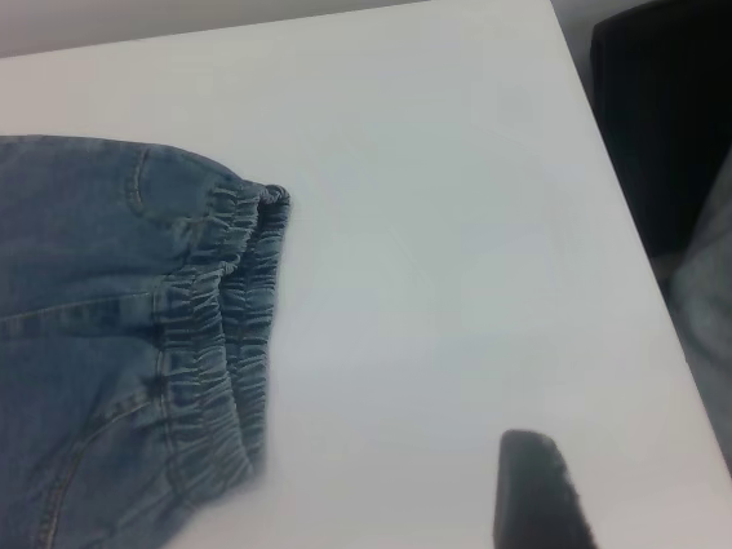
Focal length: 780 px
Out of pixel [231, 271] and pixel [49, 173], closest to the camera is pixel [231, 271].
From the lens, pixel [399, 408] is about 47.0 cm away.
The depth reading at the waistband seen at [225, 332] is 50.2 cm.
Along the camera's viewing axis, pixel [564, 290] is 50.7 cm out.
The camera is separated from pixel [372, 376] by 48.5 cm.
